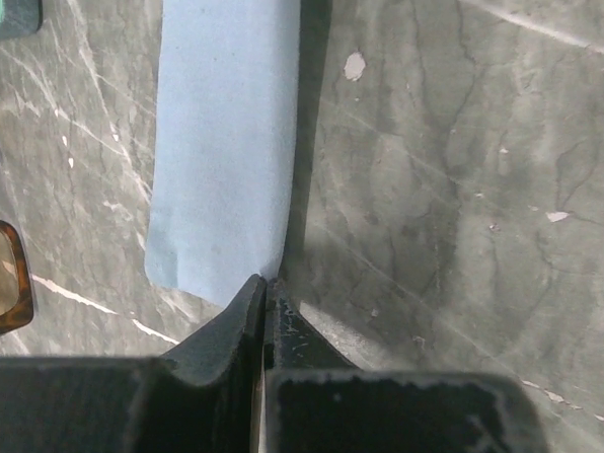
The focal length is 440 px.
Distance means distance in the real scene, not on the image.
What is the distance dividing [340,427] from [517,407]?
1.4 cm

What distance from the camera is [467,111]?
0.387 feet

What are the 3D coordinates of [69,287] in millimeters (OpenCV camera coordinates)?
(-121, 32, 222)

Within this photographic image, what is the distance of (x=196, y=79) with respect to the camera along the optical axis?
0.153 m

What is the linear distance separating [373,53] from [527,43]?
3.9cm

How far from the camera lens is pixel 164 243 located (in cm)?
17.6

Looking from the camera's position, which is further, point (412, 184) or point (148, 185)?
point (148, 185)

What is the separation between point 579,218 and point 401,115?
53 mm

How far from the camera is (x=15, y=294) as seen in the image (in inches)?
9.09

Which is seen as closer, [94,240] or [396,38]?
[396,38]

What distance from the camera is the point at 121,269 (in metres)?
0.199

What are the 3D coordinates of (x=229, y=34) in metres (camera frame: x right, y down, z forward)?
(-0.024, -0.063, 0.143)

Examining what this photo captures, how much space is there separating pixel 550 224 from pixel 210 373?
0.092 m

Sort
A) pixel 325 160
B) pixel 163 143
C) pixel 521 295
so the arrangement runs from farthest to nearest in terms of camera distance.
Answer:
pixel 163 143 → pixel 325 160 → pixel 521 295

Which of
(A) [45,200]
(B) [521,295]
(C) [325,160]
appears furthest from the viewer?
(A) [45,200]

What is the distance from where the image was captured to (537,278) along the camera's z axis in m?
0.117

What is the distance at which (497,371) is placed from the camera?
12.6 cm

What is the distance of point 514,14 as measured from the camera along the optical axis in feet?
0.358

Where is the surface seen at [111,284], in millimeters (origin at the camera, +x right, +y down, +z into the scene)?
(-91, 27, 204)

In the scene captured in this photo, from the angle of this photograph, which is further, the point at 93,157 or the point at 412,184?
the point at 93,157

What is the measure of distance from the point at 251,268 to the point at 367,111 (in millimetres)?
66

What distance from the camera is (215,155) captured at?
6.10 inches

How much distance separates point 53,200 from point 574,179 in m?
0.220
